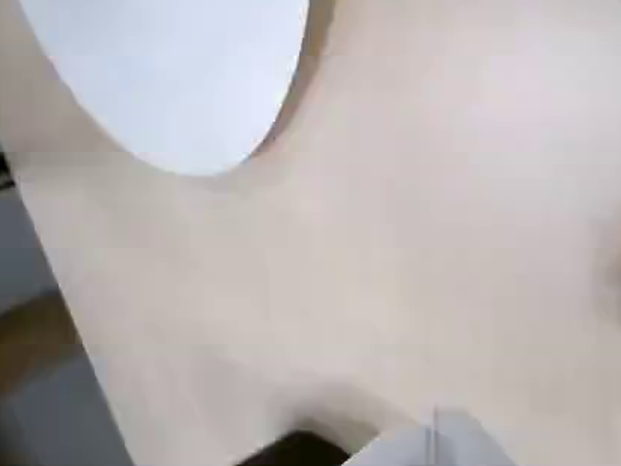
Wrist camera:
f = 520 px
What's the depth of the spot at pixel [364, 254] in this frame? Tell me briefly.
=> The range from the camera to the spot at pixel [364, 254] is 154 mm.
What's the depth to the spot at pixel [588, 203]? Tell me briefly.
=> The camera is separated from the spot at pixel [588, 203] by 110 mm.
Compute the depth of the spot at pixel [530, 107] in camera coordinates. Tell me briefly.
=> Measured from the camera, the spot at pixel [530, 107] is 110 mm away.
